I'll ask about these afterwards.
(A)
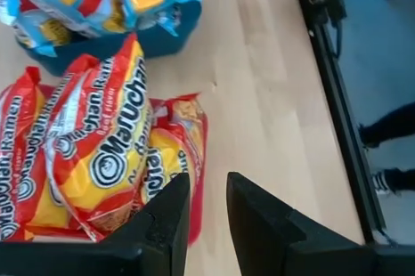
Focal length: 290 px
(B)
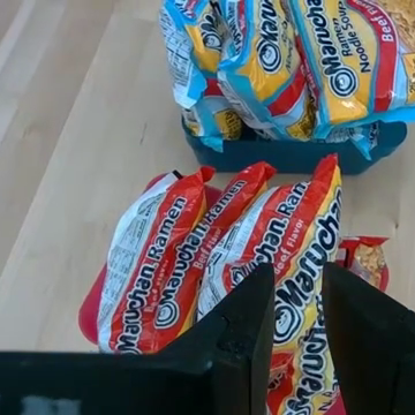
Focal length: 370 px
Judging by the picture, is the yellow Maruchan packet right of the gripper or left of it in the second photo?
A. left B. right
B

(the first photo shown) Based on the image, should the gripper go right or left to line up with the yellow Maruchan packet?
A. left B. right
A

